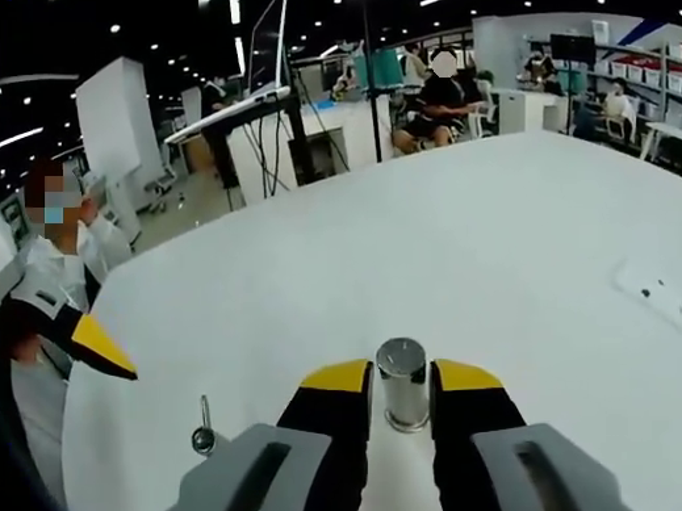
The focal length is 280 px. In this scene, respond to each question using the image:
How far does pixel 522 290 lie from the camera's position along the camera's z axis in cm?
18.6

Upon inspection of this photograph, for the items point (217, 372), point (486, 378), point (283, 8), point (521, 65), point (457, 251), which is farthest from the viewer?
point (521, 65)

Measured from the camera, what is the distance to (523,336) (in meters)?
0.153

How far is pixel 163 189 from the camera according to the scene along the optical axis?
11.408ft

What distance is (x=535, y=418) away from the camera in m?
0.106

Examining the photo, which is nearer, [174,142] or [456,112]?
[174,142]

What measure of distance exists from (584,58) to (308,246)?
13.033 ft

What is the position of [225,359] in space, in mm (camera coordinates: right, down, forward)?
(-92, 81, 194)

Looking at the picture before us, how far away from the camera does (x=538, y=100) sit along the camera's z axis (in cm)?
224.4

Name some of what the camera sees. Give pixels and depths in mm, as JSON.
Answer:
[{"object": "small looped pin", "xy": [205, 430], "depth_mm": 88}]

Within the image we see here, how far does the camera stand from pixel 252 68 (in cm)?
63.2

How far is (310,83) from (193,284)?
4.788 metres

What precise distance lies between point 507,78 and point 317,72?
3494 millimetres

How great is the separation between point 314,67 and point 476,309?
502.5 centimetres

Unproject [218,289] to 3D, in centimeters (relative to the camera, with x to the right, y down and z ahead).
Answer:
(-12.8, 3.6, 27.0)

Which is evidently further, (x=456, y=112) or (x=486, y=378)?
(x=456, y=112)

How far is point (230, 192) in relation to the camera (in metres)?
3.170

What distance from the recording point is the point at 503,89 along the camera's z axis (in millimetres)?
2468
